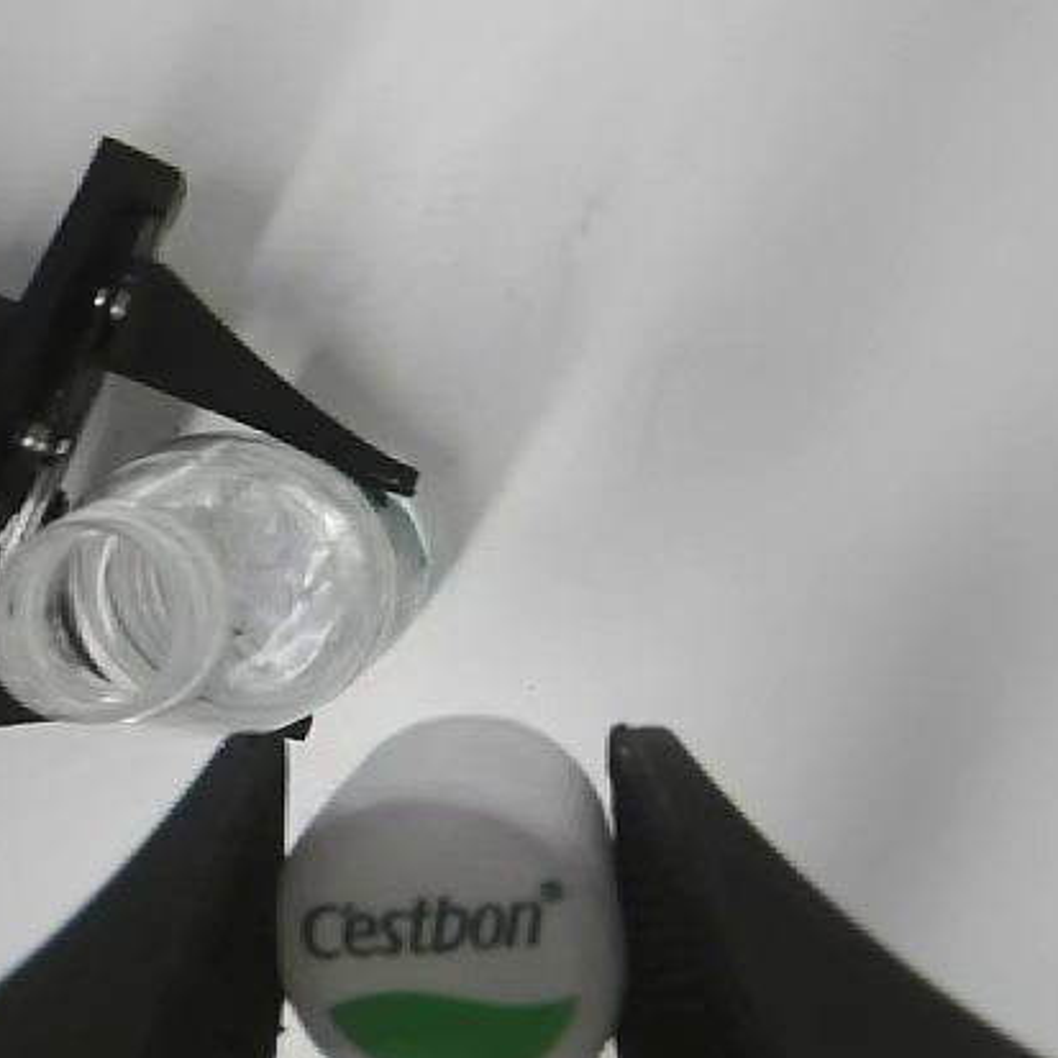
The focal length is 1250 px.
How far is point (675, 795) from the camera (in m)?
0.101
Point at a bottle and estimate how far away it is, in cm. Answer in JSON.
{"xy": [449, 933], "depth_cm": 10.2}
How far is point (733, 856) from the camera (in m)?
0.092
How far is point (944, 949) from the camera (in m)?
0.333
